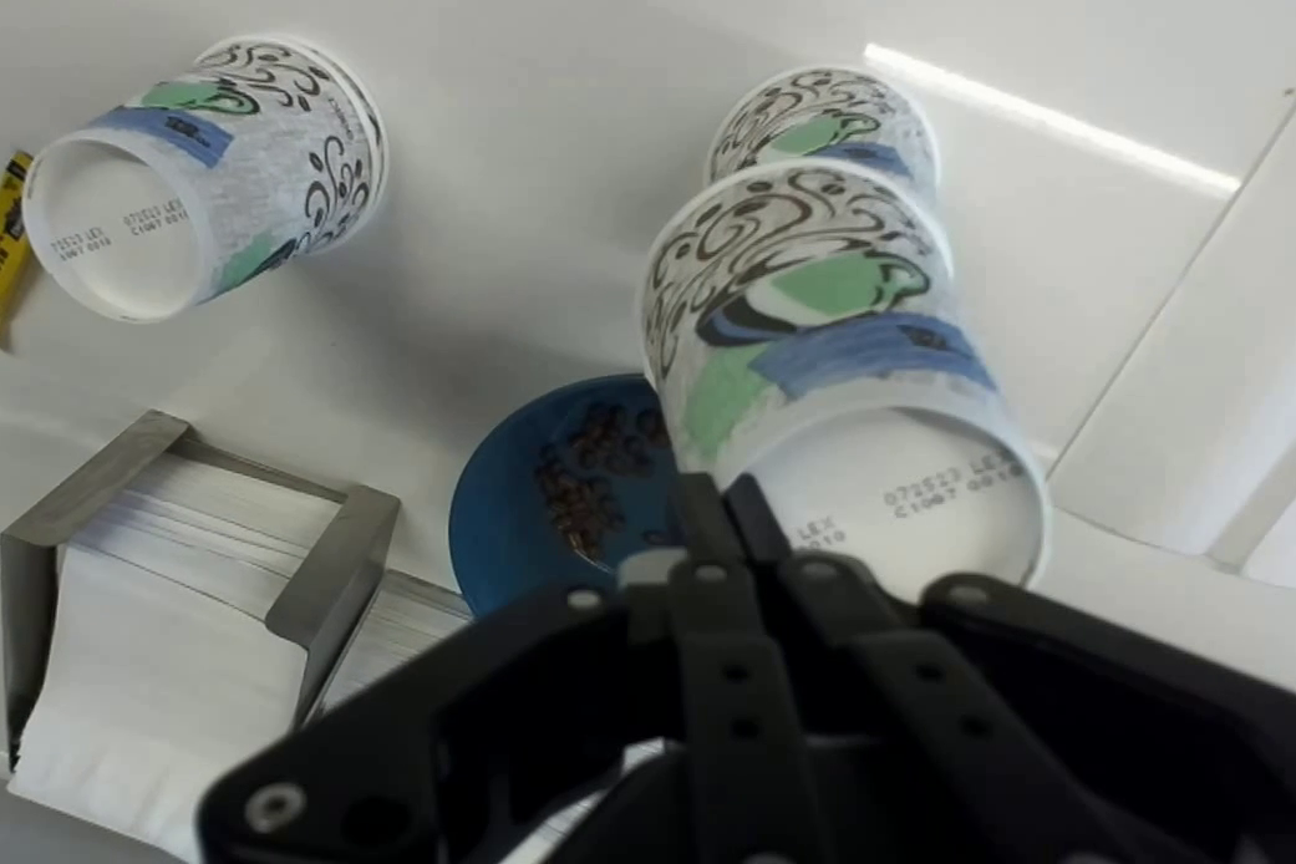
Looking through the camera, the blue bowl is about 45 cm away.
distance from the cup seen at (218, 177) to the blue bowl seen at (562, 494) is roughly 23 cm
